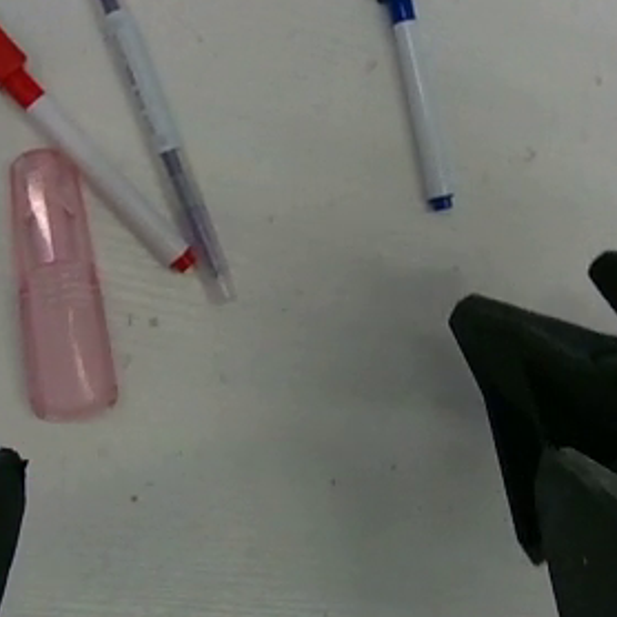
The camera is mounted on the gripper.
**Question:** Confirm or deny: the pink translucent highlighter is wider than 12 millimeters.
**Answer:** yes

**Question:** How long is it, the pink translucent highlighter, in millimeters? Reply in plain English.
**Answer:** It measures roughly 85 millimeters.

